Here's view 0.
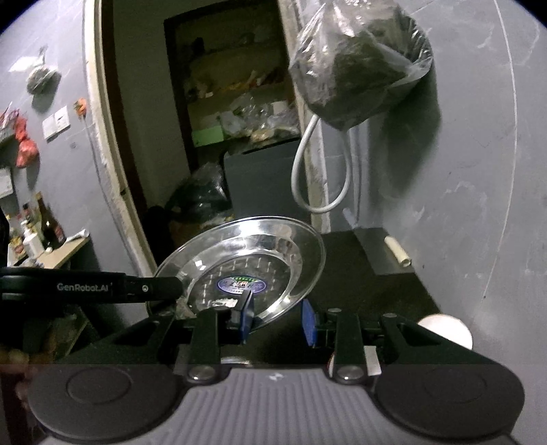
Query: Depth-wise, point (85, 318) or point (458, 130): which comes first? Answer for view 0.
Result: Point (458, 130).
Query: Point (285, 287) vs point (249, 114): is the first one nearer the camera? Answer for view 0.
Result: Yes.
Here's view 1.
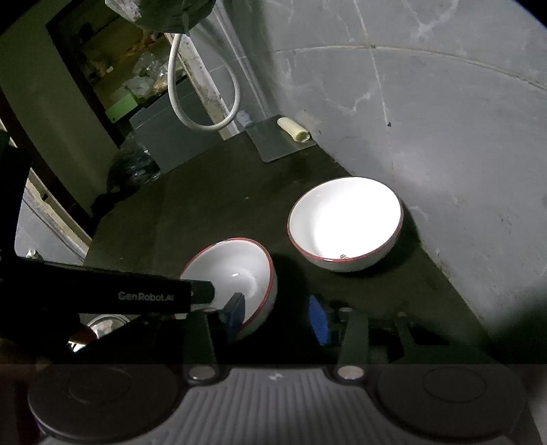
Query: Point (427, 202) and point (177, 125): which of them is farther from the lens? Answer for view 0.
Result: Point (177, 125).
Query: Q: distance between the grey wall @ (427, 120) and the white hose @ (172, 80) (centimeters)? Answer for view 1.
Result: Around 58.4 centimeters.
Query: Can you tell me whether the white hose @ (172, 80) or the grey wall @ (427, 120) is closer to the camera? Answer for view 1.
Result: The grey wall.
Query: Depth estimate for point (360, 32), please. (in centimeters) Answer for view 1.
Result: Around 11.5 centimeters.
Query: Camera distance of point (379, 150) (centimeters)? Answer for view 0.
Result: Around 53.2 centimeters.
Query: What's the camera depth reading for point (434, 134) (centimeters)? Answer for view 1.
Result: Around 11.3 centimeters.
